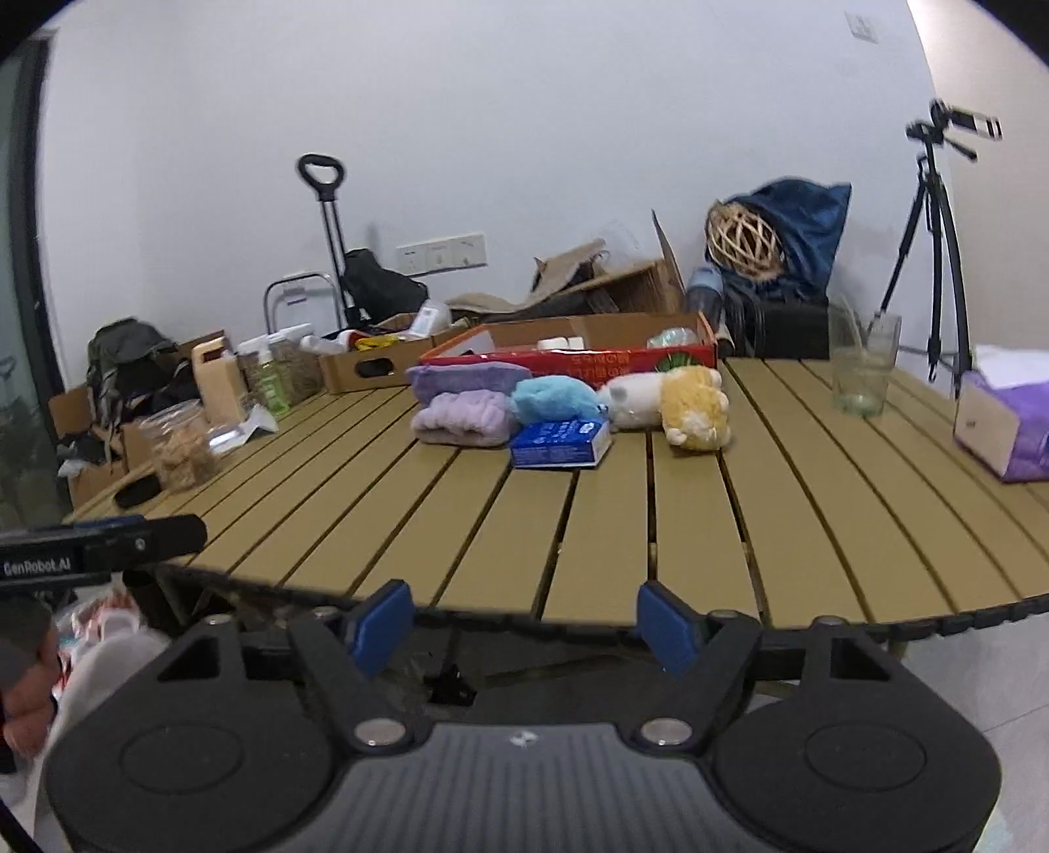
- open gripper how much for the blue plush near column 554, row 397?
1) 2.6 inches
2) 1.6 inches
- 2
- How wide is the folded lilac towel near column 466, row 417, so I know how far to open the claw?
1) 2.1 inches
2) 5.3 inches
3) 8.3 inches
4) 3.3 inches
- 1
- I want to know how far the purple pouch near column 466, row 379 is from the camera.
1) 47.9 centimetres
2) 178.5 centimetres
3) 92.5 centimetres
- 1
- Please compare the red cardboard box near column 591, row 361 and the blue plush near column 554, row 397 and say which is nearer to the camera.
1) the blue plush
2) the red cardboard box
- 1
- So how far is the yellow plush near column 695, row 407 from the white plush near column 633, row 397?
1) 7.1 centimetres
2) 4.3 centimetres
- 1
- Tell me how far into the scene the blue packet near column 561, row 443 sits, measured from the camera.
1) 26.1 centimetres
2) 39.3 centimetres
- 2
